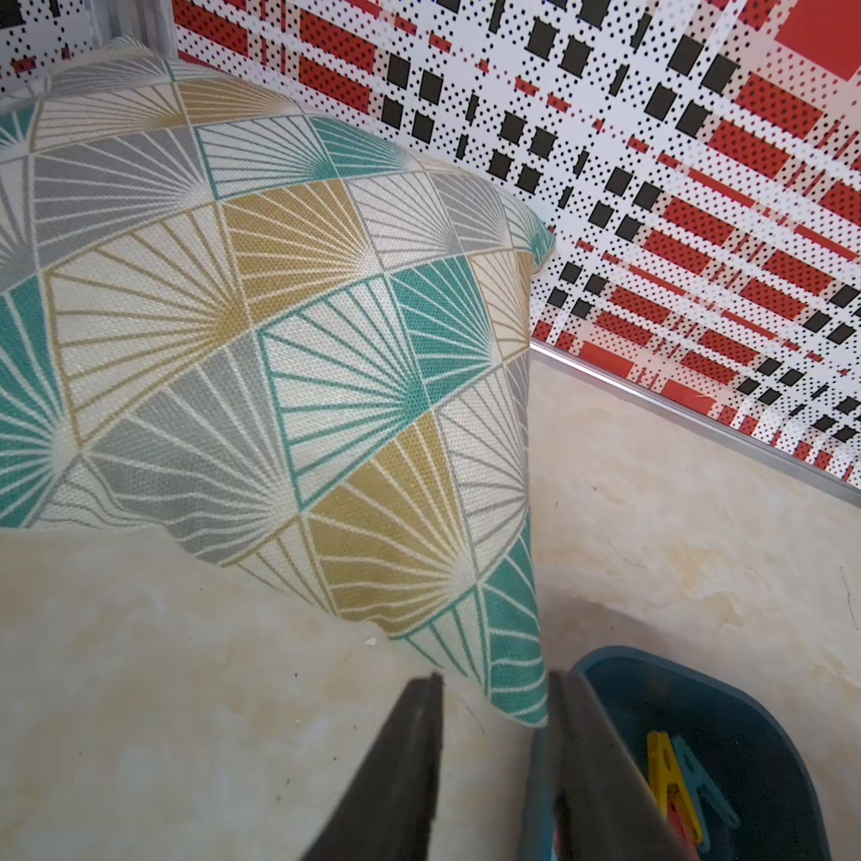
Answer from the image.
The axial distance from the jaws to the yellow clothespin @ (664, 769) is 0.123 m.
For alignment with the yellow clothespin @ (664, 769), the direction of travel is right.
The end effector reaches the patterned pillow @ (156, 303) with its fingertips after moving 0.136 m to the left, 0.041 m up and 0.135 m forward.
